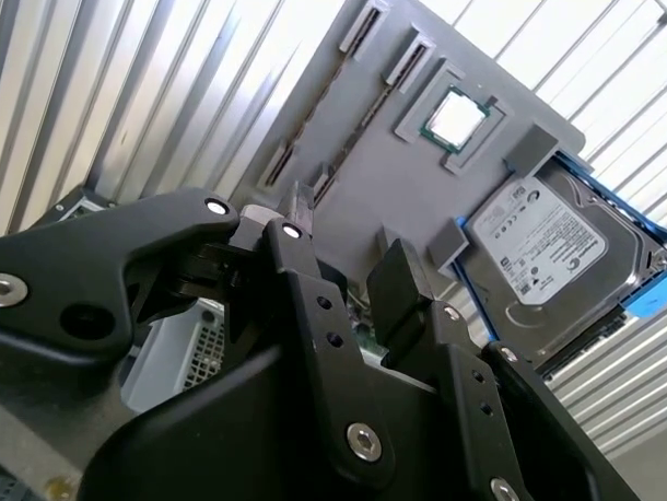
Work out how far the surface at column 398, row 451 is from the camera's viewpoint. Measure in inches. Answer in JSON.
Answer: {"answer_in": 2.8}
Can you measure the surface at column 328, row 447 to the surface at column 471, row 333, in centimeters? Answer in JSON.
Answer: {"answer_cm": 40.2}
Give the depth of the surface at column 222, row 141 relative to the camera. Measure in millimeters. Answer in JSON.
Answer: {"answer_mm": 322}
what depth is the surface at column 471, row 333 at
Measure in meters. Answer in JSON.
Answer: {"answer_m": 0.433}
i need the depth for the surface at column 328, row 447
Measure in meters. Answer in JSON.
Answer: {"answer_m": 0.059}
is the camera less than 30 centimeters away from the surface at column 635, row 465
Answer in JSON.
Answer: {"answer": false}
